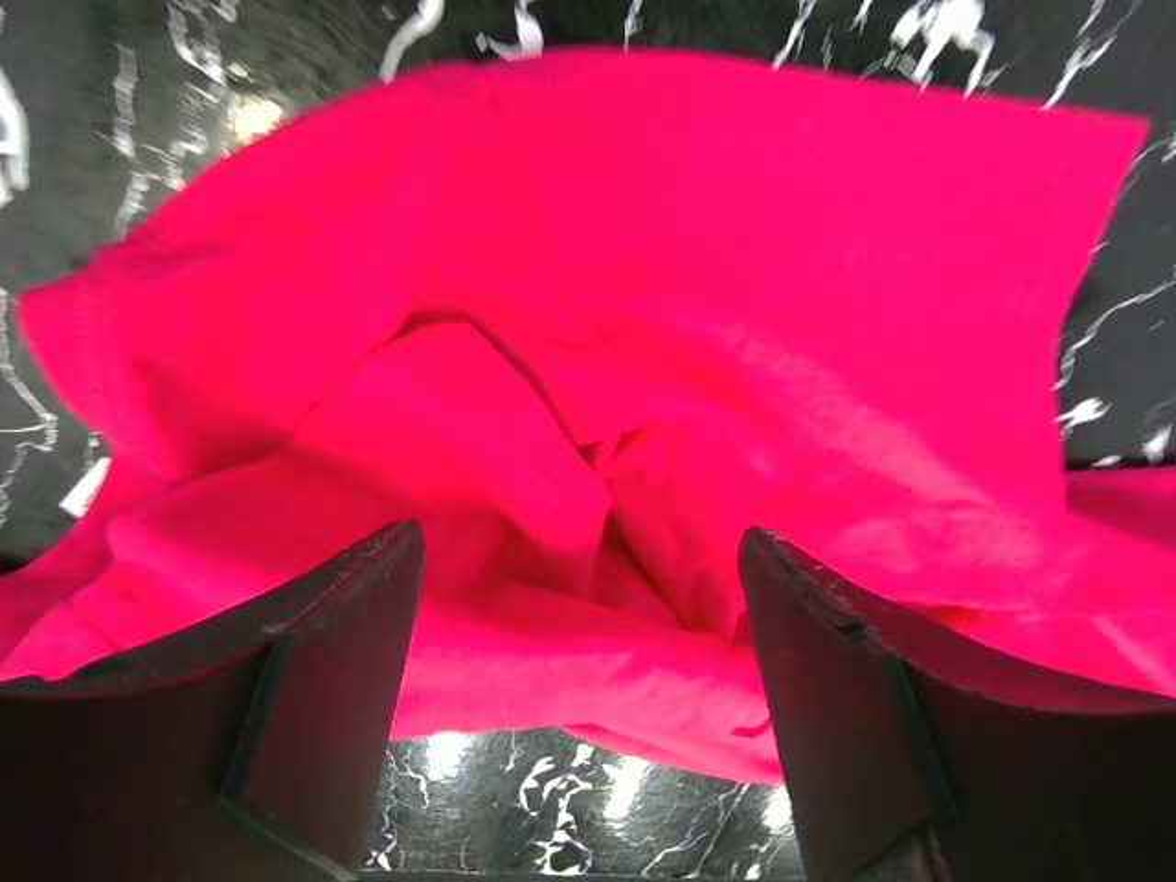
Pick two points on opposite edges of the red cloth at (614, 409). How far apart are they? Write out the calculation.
Real size ≈ 31.0 cm
Edges: (47, 369), (1059, 442)
Size in pixels = √((1059 - 47)² + (442 - 369)²) = 1015 px
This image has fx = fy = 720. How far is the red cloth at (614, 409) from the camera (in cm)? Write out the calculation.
Depth = focal length × real size / size in pixels = 720 × 31.0 / 1015 = 22.0 cm
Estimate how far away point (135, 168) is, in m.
0.185
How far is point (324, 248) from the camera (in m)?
0.191
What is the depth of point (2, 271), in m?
0.192
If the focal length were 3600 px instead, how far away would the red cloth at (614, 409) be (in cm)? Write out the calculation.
Depth = focal length × real size / size in pixels = 3600 × 31.0 / 1015 = 110.0 cm
